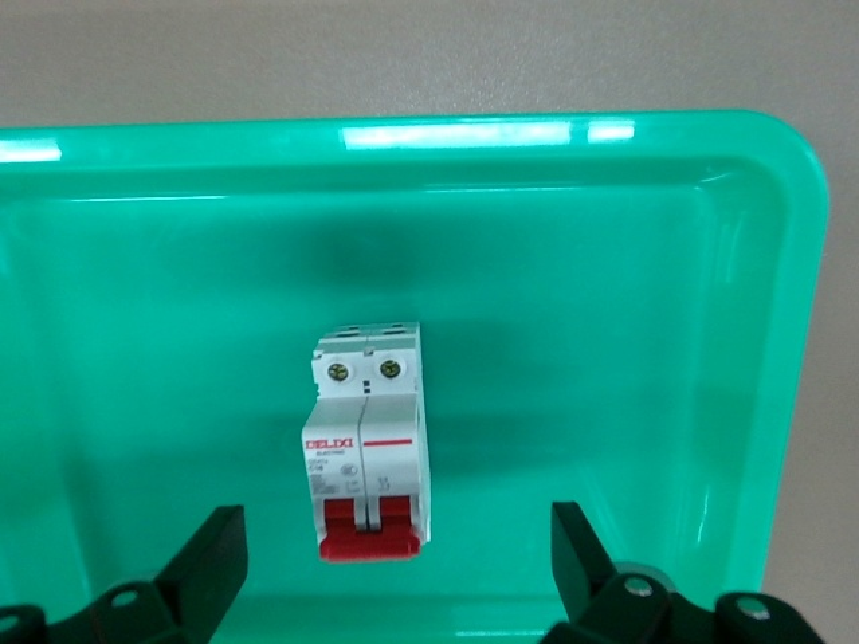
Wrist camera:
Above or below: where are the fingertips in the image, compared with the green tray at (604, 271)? below
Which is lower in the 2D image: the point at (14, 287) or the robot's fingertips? the robot's fingertips
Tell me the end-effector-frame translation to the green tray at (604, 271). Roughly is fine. 3 inches right, 3 inches up and 2 inches forward
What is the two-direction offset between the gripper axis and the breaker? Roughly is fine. 0 inches left and 1 inch up
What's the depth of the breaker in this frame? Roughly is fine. 6 inches
